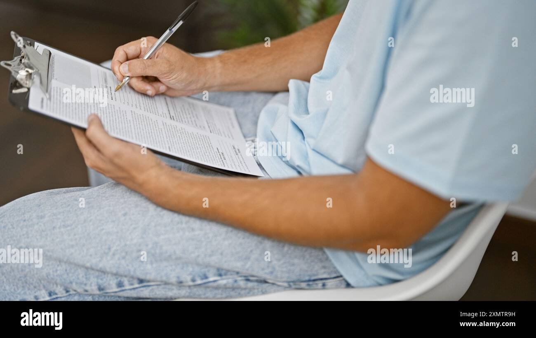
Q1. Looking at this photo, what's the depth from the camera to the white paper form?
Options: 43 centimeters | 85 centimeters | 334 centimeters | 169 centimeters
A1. 85 centimeters

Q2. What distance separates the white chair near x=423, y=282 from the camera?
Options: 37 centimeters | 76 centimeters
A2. 76 centimeters

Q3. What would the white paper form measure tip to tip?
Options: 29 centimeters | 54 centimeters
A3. 29 centimeters

